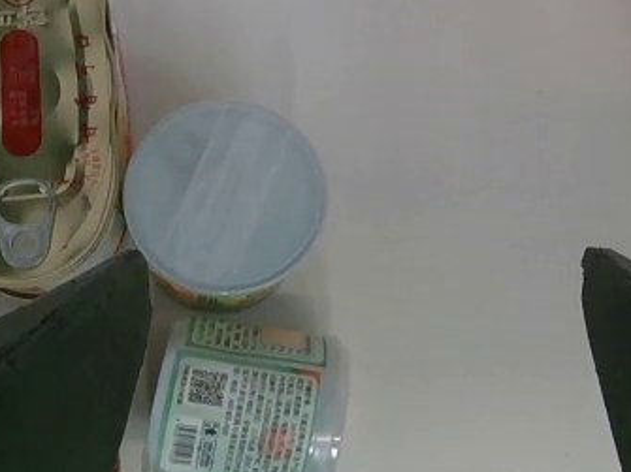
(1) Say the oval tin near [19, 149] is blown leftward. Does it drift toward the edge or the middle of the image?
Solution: the edge
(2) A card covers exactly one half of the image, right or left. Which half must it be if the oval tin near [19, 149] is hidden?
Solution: left
